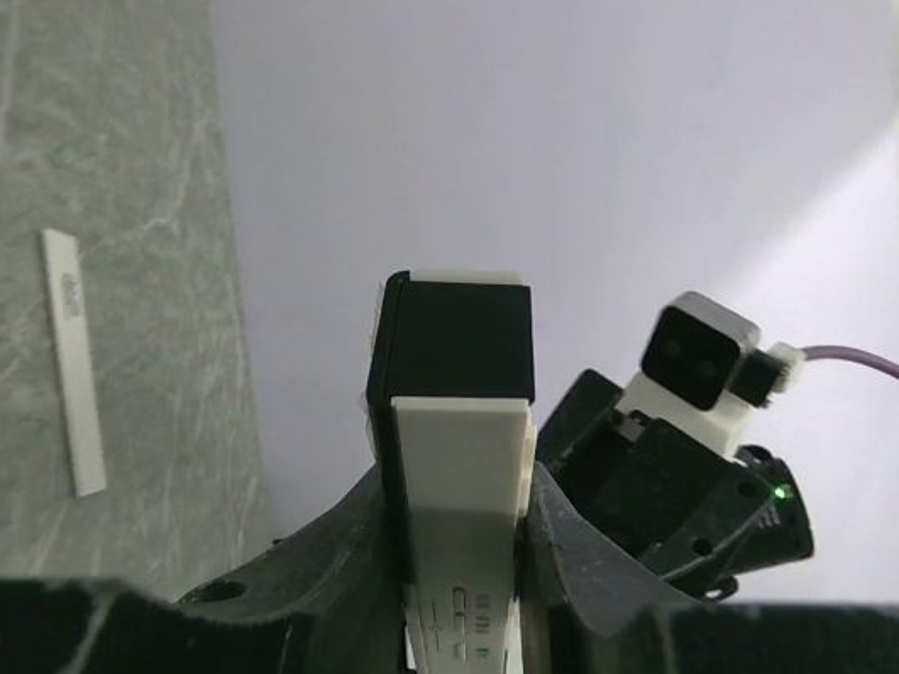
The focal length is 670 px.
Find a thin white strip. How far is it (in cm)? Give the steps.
Position in the image: (61, 249)
Edges: (58, 233), (91, 491)
Span in the image = sqrt((91 - 58)^2 + (491 - 233)^2) = 260 px
True span ≈ 15.0 cm
Distance from the camera = focal length * true span / span in the image = 670 * 15.0 / 260 = 38.7 cm
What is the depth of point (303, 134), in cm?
79.3
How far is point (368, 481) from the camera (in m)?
0.12
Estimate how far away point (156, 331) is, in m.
0.51
